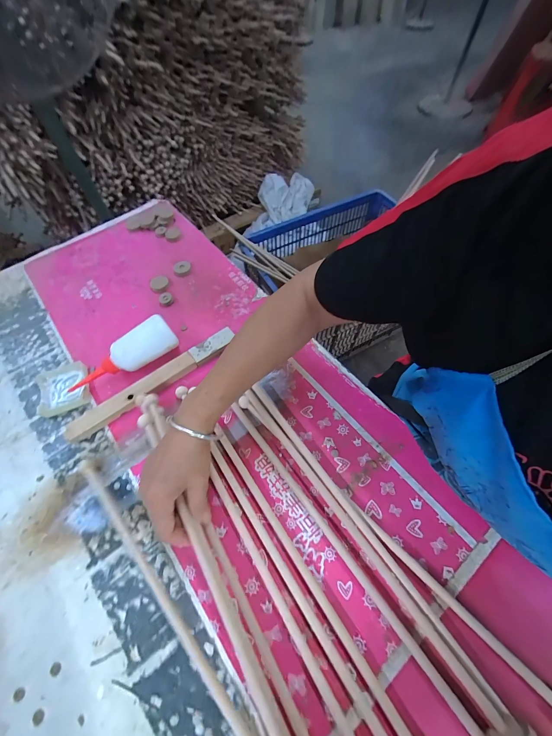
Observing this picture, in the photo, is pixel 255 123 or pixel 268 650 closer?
pixel 268 650

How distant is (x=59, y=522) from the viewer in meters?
0.37

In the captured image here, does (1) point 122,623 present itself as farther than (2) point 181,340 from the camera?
No

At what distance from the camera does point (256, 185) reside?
147.3 centimetres

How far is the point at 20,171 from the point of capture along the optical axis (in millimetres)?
919

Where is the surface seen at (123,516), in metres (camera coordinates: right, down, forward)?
(-0.201, 0.196, 0.364)

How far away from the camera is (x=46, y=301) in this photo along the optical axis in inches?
21.55

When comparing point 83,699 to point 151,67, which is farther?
point 151,67

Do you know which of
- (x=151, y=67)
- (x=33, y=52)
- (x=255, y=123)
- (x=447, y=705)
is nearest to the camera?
(x=447, y=705)

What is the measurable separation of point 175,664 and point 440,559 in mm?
322

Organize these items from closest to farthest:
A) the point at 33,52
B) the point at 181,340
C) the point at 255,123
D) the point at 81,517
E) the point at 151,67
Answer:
the point at 81,517 → the point at 181,340 → the point at 33,52 → the point at 151,67 → the point at 255,123

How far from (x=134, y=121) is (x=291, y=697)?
1.56m

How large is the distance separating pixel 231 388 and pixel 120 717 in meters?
0.35

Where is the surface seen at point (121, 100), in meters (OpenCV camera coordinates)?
(-0.549, -0.948, 0.982)

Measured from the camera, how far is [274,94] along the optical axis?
4.497 feet

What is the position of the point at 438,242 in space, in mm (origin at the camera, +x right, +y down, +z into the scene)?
(123, -95, 210)

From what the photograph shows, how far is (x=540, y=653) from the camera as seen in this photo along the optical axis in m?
0.29

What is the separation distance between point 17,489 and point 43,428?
86 mm

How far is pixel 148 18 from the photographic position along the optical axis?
921 millimetres

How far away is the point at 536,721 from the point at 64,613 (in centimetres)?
50.6

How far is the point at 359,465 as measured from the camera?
1.269 feet

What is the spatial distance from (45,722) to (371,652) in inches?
13.46

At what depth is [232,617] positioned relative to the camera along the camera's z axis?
0.969 ft
